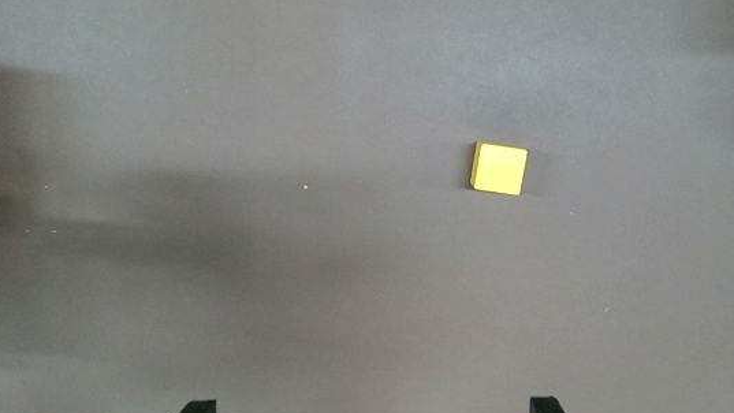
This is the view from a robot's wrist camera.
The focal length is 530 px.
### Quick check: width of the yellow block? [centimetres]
5.5 centimeters

